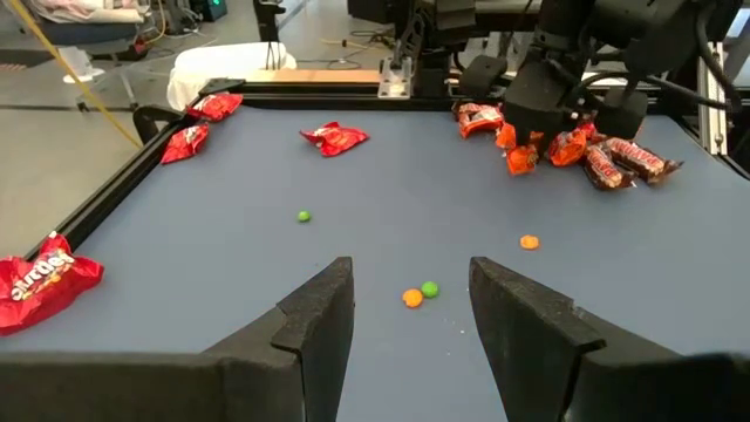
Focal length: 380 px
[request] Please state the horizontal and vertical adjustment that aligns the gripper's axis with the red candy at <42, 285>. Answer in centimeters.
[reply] left 28.9; down 10.6
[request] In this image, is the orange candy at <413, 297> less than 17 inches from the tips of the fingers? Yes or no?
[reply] yes
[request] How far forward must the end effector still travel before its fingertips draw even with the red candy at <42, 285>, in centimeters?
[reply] 17.5
